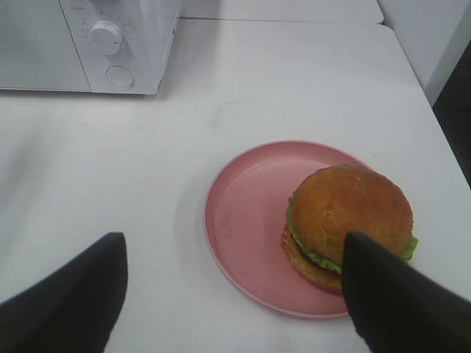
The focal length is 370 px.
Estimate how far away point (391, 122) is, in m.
0.516
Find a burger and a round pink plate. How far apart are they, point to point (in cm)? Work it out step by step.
Burger: pixel (346, 210), depth ≈ 29.9 cm
Round pink plate: pixel (243, 214), depth ≈ 40.8 cm
Difference in the image plane ≈ 8.4 cm
Depth difference = 40.8 − 29.9 = 10.9 cm
Distance = √(difference in the image plane² + depth difference²) = √(8.4² + 10.9²) = 13.8 cm
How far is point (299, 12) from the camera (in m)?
0.710
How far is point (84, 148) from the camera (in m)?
0.477
